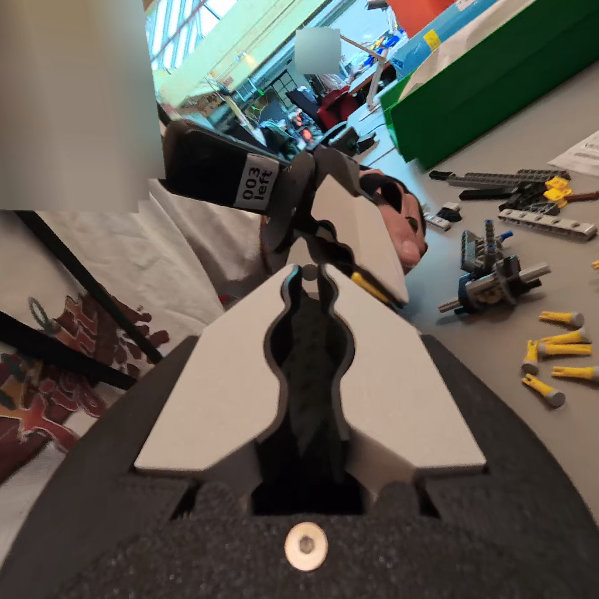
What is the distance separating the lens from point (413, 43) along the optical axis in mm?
1053

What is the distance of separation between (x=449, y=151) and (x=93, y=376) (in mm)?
504

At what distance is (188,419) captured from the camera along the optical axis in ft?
0.241

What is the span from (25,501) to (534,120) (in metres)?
0.566

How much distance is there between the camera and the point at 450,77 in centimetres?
43.5

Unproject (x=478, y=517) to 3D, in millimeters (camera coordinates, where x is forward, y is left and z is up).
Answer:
(55, -29, -35)

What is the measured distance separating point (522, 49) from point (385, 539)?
555 mm

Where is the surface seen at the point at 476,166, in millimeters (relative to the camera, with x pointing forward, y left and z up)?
(413, -212, 157)

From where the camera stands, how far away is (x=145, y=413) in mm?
75

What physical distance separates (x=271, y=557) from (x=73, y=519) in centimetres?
3.4

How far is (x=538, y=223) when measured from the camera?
259 mm

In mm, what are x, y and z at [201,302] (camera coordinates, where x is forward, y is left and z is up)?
(339, 92, -3)

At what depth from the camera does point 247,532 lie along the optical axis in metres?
0.051

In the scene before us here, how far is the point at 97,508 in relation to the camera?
5.9 centimetres

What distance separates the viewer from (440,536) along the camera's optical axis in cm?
4.9

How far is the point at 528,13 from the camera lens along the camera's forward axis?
1.289 feet
